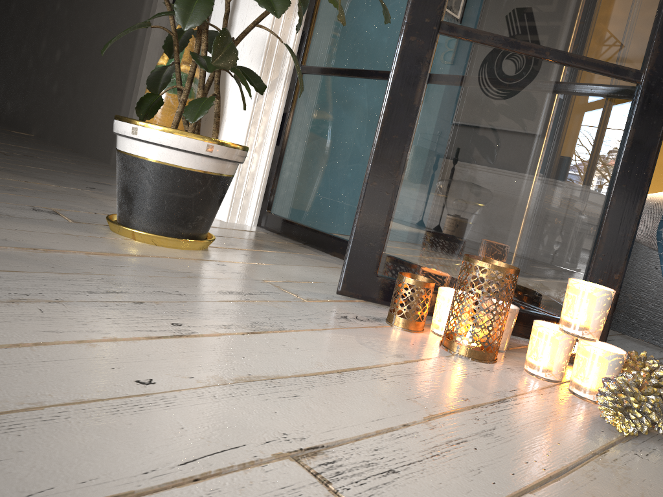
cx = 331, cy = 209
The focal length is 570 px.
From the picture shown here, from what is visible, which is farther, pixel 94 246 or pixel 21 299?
pixel 94 246

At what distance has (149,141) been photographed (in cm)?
138

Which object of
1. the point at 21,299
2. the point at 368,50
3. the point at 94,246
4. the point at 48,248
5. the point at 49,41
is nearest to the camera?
the point at 21,299

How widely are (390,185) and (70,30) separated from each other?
3.74 metres

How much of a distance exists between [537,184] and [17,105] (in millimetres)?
4757

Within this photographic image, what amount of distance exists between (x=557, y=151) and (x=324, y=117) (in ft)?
3.20

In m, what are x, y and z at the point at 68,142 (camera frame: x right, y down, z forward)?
(-1.82, -0.47, 3.97)

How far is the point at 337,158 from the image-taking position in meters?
2.03

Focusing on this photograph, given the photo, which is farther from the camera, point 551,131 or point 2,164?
point 2,164

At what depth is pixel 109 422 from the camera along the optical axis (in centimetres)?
55

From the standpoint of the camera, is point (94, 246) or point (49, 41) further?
point (49, 41)

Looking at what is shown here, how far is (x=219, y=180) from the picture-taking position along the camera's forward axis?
1.49m

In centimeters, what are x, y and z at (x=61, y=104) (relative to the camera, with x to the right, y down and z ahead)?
(-195, -76, 414)

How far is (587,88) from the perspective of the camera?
4.29 feet

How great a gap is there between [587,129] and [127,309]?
1.06 m

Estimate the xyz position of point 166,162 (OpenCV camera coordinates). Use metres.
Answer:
(-0.40, -0.11, 1.40)

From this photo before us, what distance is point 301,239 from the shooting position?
2090 millimetres

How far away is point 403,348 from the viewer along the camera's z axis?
3.47ft

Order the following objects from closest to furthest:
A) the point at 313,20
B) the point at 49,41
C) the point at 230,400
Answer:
1. the point at 230,400
2. the point at 313,20
3. the point at 49,41

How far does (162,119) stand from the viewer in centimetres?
206

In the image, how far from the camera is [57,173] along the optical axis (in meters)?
2.42

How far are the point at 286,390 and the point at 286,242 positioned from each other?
1297 millimetres

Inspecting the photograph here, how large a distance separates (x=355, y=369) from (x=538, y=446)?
28cm
